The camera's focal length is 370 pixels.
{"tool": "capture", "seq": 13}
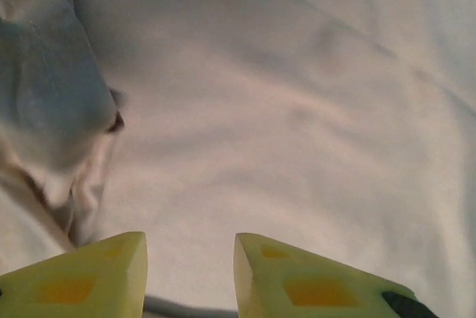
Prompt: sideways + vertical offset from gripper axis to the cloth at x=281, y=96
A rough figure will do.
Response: 3 centimetres to the right; 1 centimetre up

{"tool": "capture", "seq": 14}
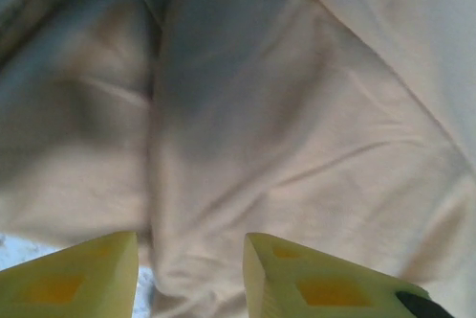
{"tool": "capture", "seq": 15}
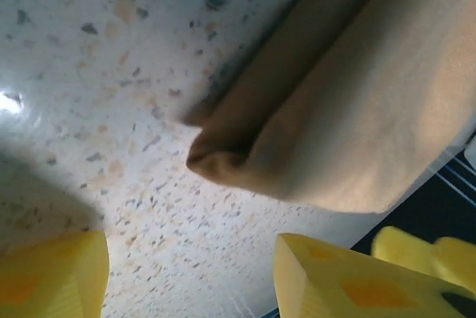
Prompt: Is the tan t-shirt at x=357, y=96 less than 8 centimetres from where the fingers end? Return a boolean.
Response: true

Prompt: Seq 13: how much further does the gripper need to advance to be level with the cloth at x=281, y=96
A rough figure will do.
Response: 6 centimetres

